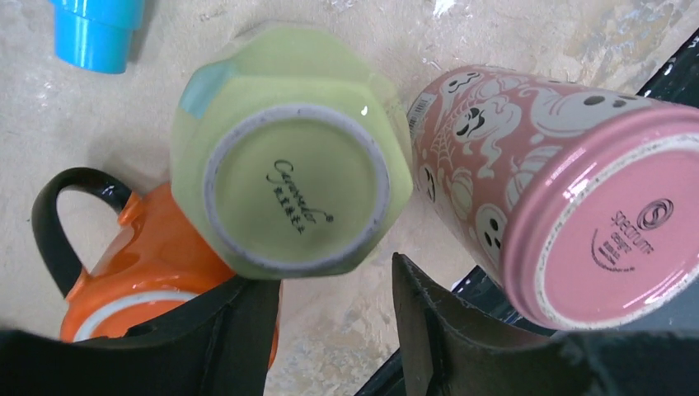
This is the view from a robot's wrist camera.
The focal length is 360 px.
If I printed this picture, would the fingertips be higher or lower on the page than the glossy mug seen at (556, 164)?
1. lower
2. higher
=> 1
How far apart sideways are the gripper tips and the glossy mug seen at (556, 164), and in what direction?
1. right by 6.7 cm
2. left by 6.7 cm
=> 1
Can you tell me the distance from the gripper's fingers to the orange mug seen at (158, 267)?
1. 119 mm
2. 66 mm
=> 2
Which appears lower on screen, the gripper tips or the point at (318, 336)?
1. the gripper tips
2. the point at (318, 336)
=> 2
